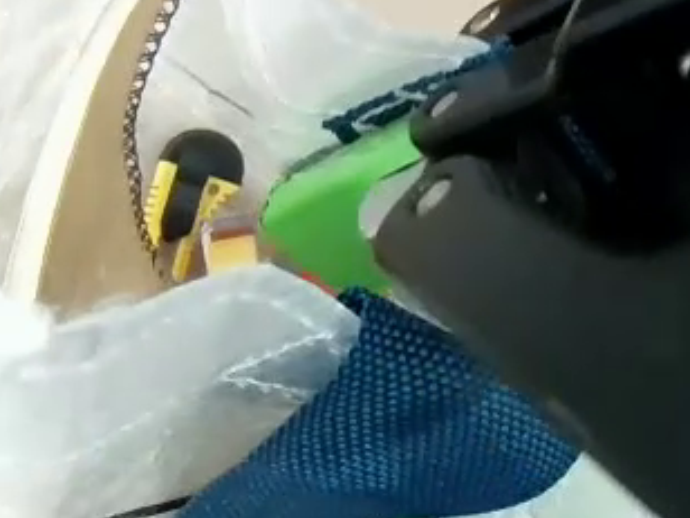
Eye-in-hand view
The estimated depth of the point at x=574, y=193 from the camera is 3 inches.
Between the point at x=402, y=413 and the point at x=435, y=196, the lens is nearest to the point at x=435, y=196.
The distance from the point at x=435, y=196 to the blue strap handle @ x=352, y=438 is 2 inches.
Of the point at x=413, y=422 and the point at x=688, y=75, the one with the larger depth is the point at x=413, y=422.
The distance between the lens and the blue strap handle @ x=352, y=438 is 5 inches.
The point at x=310, y=447 sits 5 inches from the camera.
